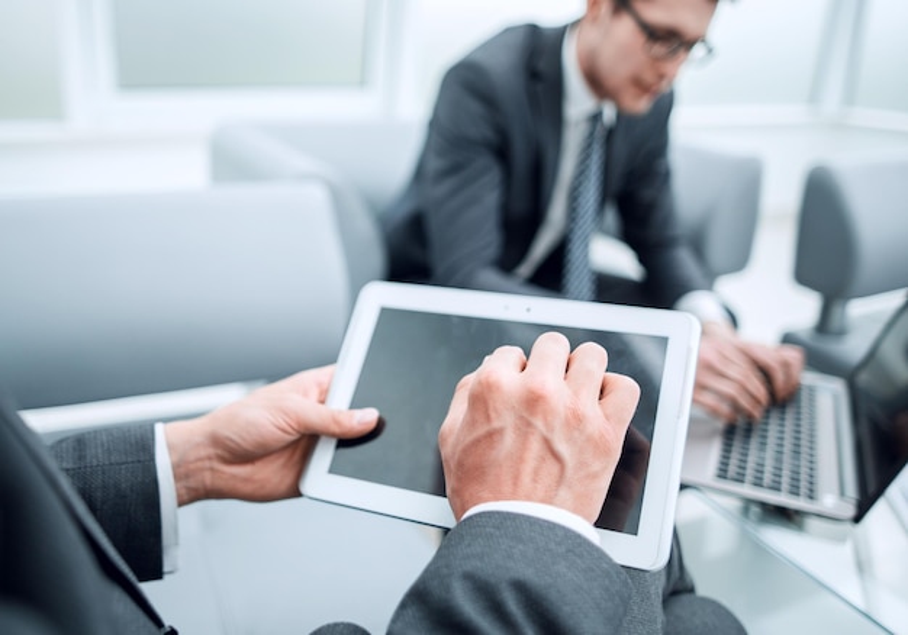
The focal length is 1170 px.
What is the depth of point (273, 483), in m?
0.984
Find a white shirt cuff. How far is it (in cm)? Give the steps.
Pixel: (167, 502)
Opposite edges: (160, 424), (173, 571)
Apparent size = √((173 − 160)² + (571 − 424)²) = 148 px
Actual size ≈ 12.0 cm
Distance = focal length × actual size / apparent size = 1170 × 12.0 / 148 = 94.9 cm
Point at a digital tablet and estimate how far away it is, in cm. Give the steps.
Pixel: (454, 345)
Opposite edges: (332, 389), (686, 415)
Apparent size = √((686 − 332)² + (415 − 389)²) = 355 px
Actual size ≈ 27.3 cm
Distance = focal length × actual size / apparent size = 1170 × 27.3 / 355 = 90.0 cm
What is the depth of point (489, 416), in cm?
76.3
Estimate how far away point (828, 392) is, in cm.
118.1
